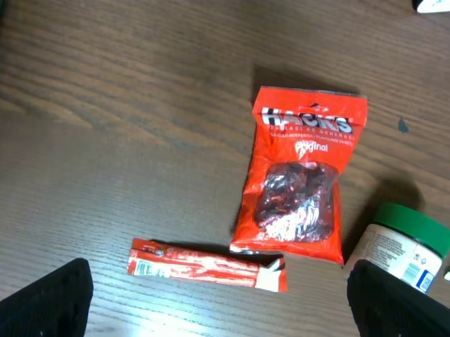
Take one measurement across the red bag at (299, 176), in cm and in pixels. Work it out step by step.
Physical size ≈ 15.1 cm
Edge pixels: (287, 251), (313, 90)
Size in pixels = √((313 - 287)² + (251 - 90)²) = 163 px
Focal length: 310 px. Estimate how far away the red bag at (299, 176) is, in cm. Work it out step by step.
Distance = focal length · physical size / size in pixels = 310 · 15.1 / 163 = 28.7 cm
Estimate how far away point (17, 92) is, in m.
0.27
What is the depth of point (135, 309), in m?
0.29
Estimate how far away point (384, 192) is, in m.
0.32
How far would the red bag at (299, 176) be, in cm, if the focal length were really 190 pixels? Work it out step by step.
Distance = focal length · physical size / size in pixels = 190 · 15.1 / 163 = 17.6 cm
